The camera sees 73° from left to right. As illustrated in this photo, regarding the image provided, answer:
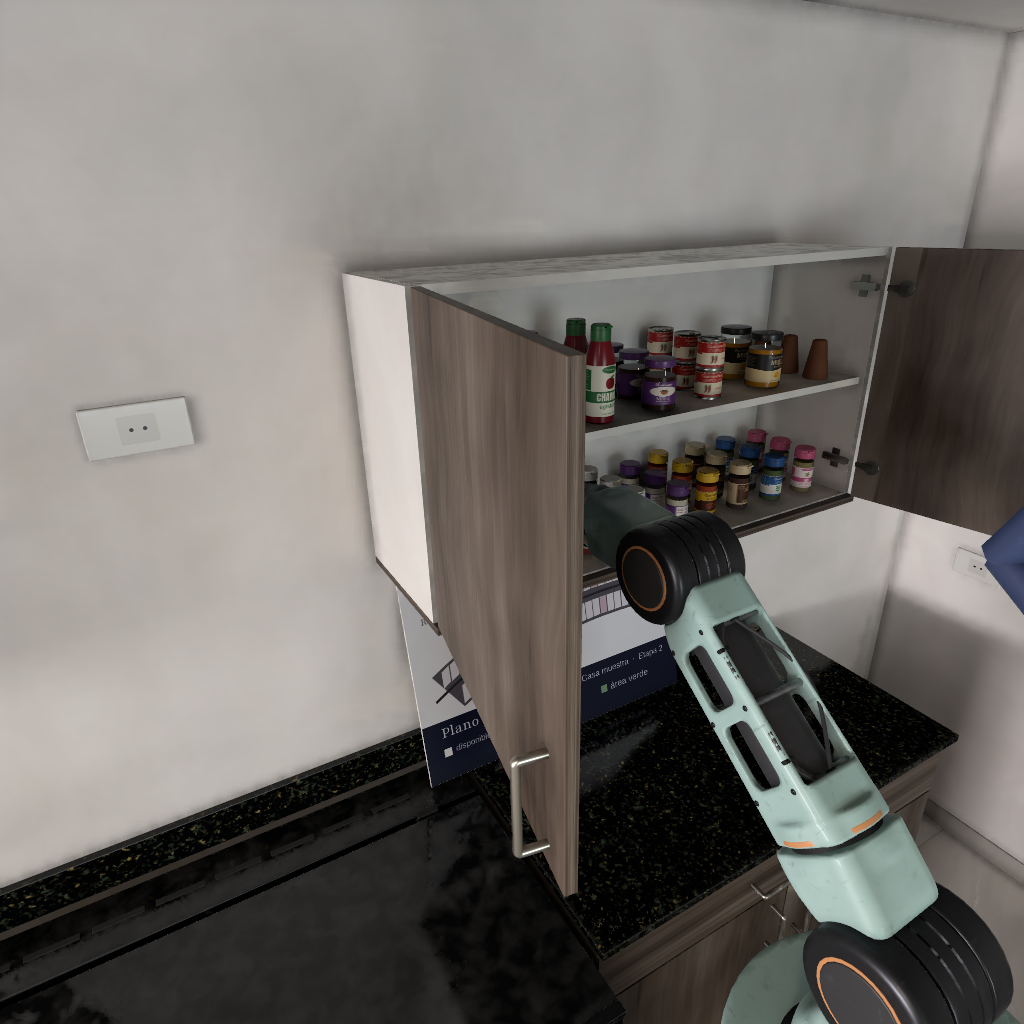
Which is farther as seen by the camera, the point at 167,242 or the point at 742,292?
the point at 742,292

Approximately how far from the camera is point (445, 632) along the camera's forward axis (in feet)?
3.67

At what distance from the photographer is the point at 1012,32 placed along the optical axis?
1.84 metres

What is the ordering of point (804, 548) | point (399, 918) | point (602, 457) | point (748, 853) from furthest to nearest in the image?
point (804, 548) → point (602, 457) → point (748, 853) → point (399, 918)

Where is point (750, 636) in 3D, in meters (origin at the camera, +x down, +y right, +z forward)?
(0.125, 0.239, 0.691)

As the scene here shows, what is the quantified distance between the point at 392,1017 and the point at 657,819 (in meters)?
0.64

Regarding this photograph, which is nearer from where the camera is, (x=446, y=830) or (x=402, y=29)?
(x=402, y=29)

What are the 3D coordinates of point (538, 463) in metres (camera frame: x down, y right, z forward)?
(-0.040, 0.022, 0.576)

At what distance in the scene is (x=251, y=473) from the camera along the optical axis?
125.1 centimetres

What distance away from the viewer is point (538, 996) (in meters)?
1.17

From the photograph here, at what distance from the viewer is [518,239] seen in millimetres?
1351

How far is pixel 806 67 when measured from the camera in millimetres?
1551

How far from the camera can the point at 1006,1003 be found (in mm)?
575

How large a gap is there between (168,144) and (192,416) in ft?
1.35

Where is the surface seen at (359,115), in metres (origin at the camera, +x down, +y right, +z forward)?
(-0.654, -0.251, 1.138)

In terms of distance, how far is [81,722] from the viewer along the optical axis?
1.25 m

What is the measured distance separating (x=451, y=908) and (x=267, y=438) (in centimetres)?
95.1

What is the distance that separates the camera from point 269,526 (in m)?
1.30

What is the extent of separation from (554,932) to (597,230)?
53.95 inches

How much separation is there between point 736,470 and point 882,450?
0.34 m

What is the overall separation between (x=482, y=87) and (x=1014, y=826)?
2.73 meters

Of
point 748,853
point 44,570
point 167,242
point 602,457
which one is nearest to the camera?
point 167,242
